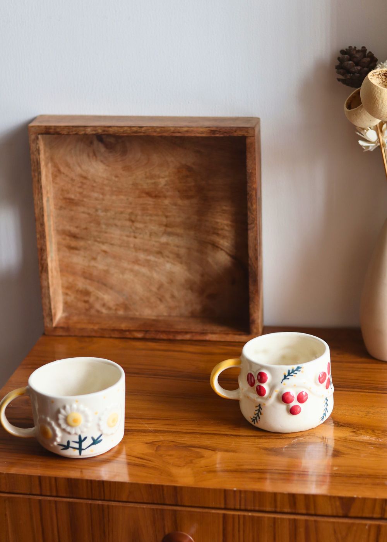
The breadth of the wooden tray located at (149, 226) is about 13.1 inches.
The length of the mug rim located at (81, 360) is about 4.0 inches.
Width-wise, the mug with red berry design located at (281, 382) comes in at 4.8 inches.
